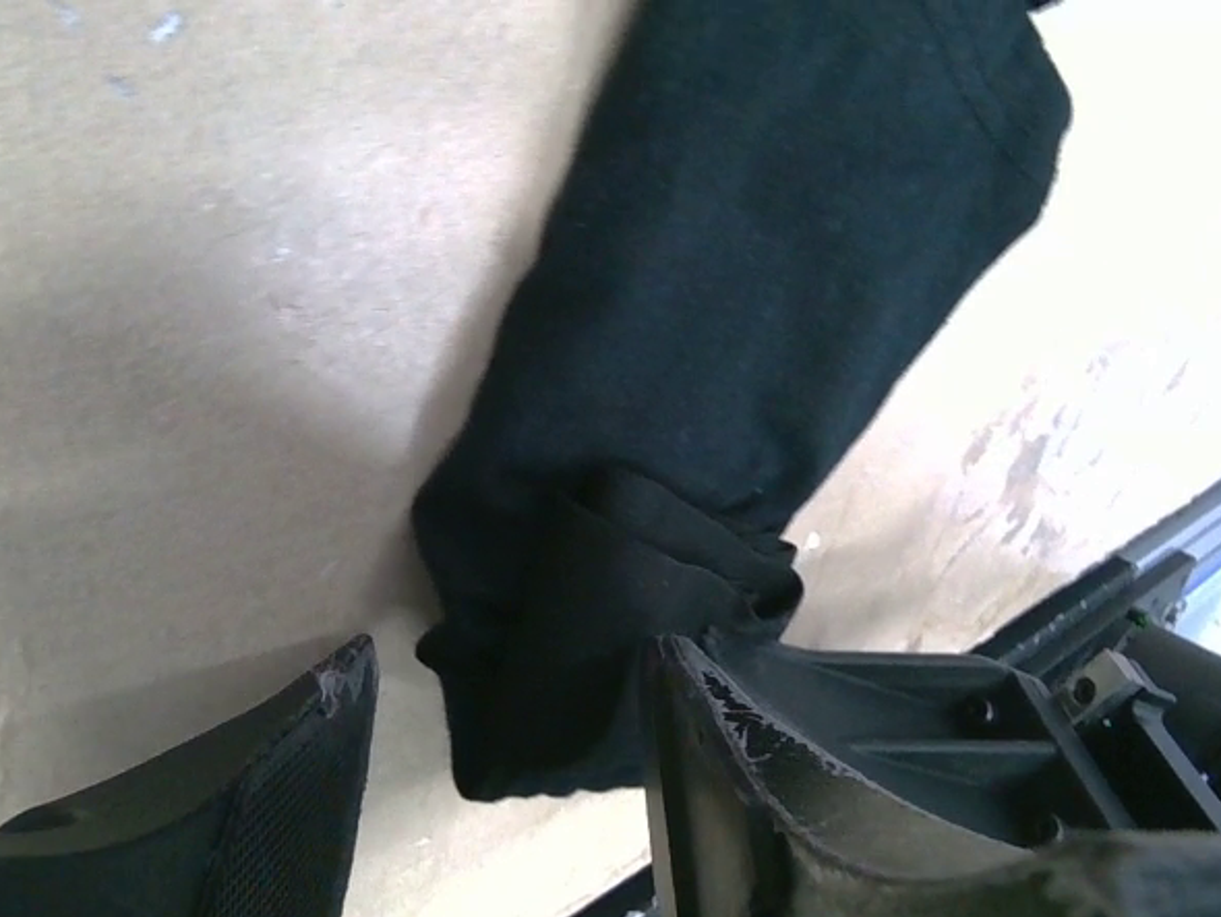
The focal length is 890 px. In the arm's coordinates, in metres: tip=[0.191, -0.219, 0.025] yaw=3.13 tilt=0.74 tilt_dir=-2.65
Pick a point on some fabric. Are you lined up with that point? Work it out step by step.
Fabric: at (814, 174)
Spot straight below the gripper: (482, 618)
Gap right in the image ≈ 0.070 m
Gap up in the image ≈ 0.069 m
Image right, in the arm's axes = (cos(yaw), sin(yaw)) = (cos(3.13), sin(3.13)) = (-1.000, 0.012)
Image up, in the arm's axes = (-sin(yaw), cos(yaw)) = (-0.012, -1.000)
Move = gap right · image right + gap up · image up = 0.070 · (-1.000, 0.012) + 0.069 · (-0.012, -1.000) = (-0.071, -0.068) m
Goal = tip + move = (0.191, -0.219) + (-0.071, -0.068) = (0.120, -0.287) m
Length of the move = √((-0.071)² + (-0.068)²) = 0.098 m
Lined up (within 0.02 m)? 0.098 ≥ 0.02, so no
